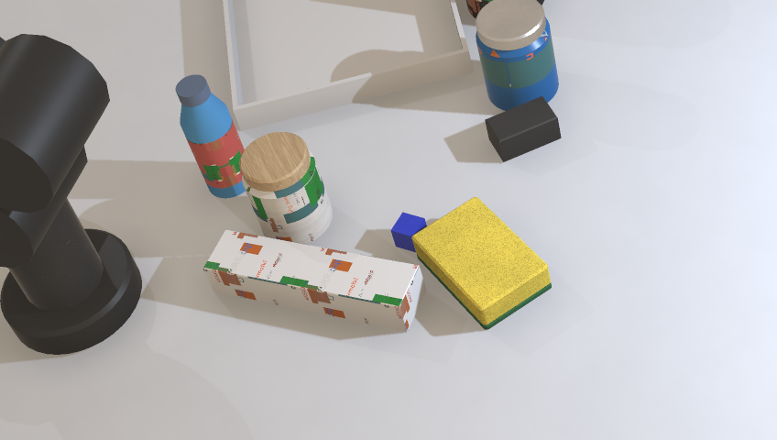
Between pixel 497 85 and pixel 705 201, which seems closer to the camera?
pixel 705 201

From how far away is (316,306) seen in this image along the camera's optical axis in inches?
50.55

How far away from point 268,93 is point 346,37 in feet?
0.354

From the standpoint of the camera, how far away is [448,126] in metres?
1.417

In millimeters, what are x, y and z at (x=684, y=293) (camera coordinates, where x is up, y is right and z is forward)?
(-63, 253, 1224)

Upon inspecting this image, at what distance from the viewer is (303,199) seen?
1.306 m

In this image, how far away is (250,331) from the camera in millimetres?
1296

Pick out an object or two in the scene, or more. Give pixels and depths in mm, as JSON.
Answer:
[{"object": "cube", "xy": [407, 230], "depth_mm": 1305}, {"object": "box", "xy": [316, 280], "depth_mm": 1271}]

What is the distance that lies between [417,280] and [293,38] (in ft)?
1.324

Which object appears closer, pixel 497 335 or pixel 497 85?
pixel 497 335

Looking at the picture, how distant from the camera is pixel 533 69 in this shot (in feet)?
4.468

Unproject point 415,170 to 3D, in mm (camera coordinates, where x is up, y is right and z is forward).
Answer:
(47, 26, 1386)

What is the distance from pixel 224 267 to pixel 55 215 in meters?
0.160

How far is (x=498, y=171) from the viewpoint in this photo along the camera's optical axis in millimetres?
1362

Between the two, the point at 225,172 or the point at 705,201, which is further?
the point at 225,172

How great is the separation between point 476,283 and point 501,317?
37 millimetres

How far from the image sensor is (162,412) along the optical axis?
1.256 metres

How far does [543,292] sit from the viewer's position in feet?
4.115
